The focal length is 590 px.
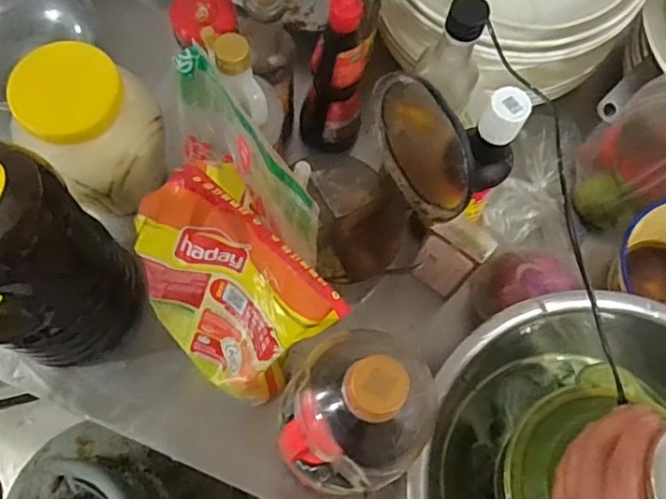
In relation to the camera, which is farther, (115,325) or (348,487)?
(115,325)

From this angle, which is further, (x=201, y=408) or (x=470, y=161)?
(x=201, y=408)

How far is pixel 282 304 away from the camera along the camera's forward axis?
424 mm

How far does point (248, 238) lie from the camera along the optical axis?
42.1 centimetres

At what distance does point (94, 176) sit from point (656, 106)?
1.788 feet

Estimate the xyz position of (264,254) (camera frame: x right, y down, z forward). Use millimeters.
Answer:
(-49, 4, 417)

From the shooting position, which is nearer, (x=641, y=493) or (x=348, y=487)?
(x=641, y=493)

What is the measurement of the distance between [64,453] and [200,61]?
617 mm

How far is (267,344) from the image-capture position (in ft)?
1.474

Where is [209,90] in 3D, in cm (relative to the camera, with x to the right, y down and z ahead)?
(-9.7, -12.5, 46.0)

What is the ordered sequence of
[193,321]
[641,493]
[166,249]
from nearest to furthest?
[641,493]
[166,249]
[193,321]

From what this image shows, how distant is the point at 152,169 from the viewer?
56.7cm

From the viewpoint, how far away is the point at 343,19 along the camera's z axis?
494mm

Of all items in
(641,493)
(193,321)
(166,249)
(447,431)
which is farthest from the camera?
(447,431)

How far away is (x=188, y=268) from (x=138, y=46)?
41.2 centimetres

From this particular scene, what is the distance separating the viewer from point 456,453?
1.995ft

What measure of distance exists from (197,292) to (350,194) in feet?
0.750

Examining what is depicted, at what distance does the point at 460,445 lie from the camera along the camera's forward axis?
605mm

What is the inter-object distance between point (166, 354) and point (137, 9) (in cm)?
41.6

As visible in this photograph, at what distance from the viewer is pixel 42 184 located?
0.378 m

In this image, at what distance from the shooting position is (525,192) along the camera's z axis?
661 millimetres

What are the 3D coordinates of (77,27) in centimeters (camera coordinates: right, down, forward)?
(-26.9, -23.4, 61.8)

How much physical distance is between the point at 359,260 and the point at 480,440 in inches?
8.34
